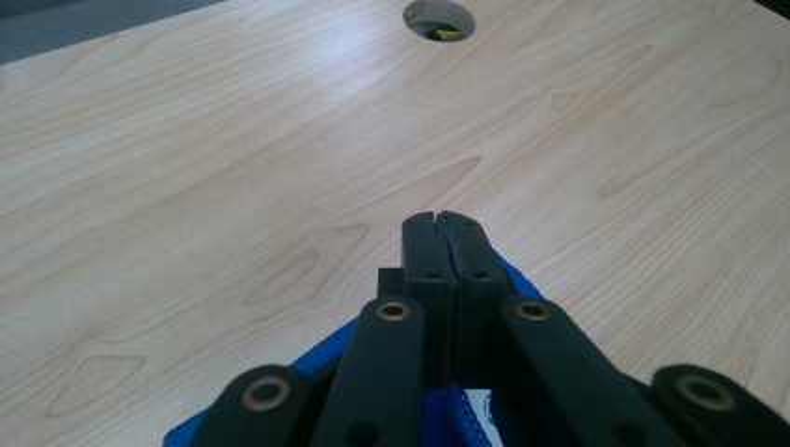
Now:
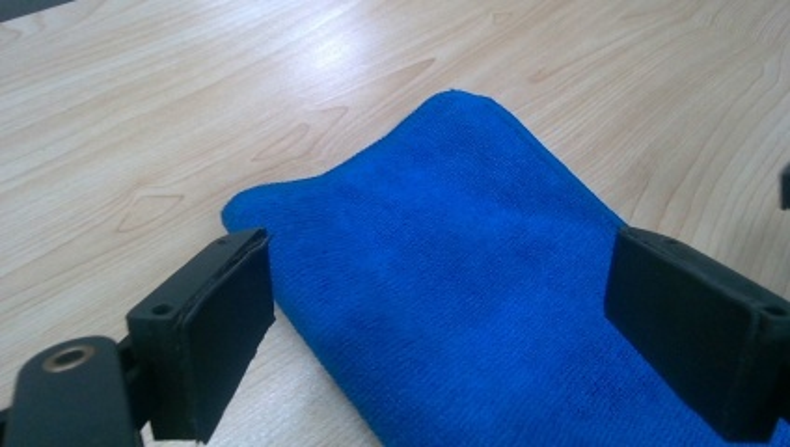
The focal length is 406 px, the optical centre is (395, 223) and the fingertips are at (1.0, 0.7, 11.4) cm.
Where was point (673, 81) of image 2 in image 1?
[775, 202]
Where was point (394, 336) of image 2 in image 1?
out of view
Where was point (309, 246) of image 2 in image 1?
out of view
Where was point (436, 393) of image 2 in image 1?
out of view
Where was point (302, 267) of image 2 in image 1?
out of view
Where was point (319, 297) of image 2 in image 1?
out of view
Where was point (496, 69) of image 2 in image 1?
[557, 176]
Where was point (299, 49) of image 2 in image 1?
[314, 134]
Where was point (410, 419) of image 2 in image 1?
out of view
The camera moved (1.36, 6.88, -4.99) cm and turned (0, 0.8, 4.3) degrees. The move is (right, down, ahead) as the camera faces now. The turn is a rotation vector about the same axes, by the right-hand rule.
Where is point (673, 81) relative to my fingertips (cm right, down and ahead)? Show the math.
In image 1: (775, 202)
Lens distortion: small
Without the rotation = (775, 202) rotated by (0, -0.8, -4.3) degrees = (762, 174)
Shift in y = 174 - 81 = 93 px
Pixels from centre = 174 - 223 = -49 px
Depth = (focal length * move down - pixels from centre * move ahead) / shift = (406 * 6.88 - (-49) * (-4.99)) / 93 = (2793.28 - 244.51) / 93 = 2548.77 / 93 = 27.4 cm
Right of the camera ≈ 19.0 cm
Down from the camera ≈ -9.7 cm
From the fingertips = (right, down, depth) - fingertips = (19.0, -9.7, 27.4) - (1.0, 0.7, 11.4) = (18.0, -10.4, 16.0) cm
Between the fingers? no
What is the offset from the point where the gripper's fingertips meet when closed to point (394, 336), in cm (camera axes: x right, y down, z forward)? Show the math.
In image 1: out of view, so can't triangulate
Depth by eye ≈ 15.4 cm
Right of the camera = (x - centre x) * depth / focal length = (394 - 395) * 15.4 / 406 = 0.0 cm
Down from the camera = (y - centre y) * depth / focal length = (336 - 223) * 15.4 / 406 = 4.3 cm
From the fingertips = (right, down, depth) - fingertips = (0.0, 4.3, 15.4) - (1.0, 0.7, 11.4) = (-1.0, 3.6, 4.0) cm
Between the fingers? no
